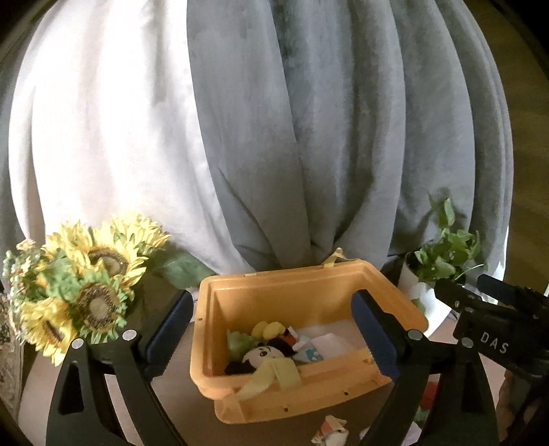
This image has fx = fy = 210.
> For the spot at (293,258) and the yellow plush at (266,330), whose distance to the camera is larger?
spot at (293,258)
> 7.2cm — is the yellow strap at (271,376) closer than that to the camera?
no
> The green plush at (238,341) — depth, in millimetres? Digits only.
294
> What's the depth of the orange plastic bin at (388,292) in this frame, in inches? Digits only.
11.1
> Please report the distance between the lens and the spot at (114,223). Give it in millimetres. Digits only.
220
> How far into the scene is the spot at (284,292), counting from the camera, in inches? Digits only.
13.2
